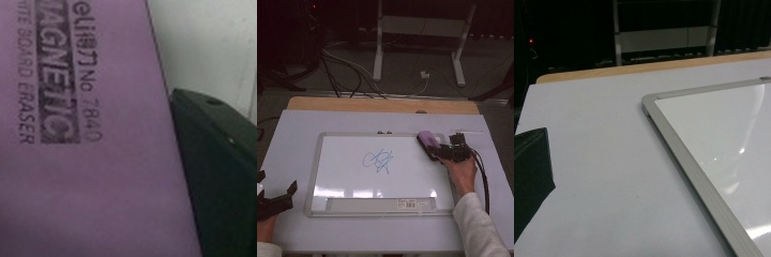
Camera-to-pixel <1, 225> range, in centimeters? Just the number.
8.0
Looking at this photo, what's the depth of the purple whiteboard eraser at <63, 108>, in centimeters? Just the number.
9.3
Depth estimate for pixel <90, 183>, please. (Unit: centimeters) Just the number.
8.7
